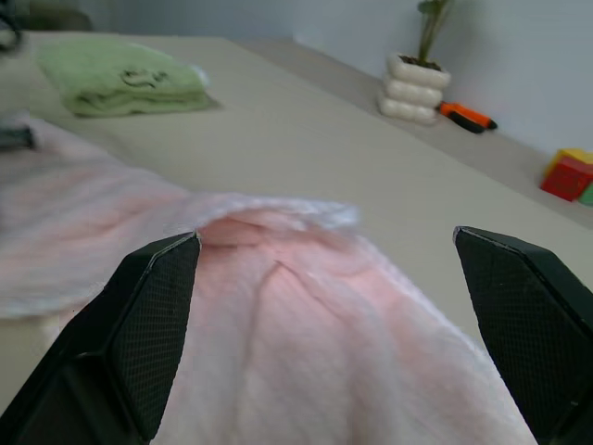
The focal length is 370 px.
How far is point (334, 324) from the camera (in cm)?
22.1
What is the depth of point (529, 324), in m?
0.070
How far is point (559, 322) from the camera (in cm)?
6.3
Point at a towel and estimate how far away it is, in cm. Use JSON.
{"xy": [316, 345], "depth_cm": 20.7}
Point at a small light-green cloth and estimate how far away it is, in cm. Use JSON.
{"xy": [104, 76], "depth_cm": 37.2}
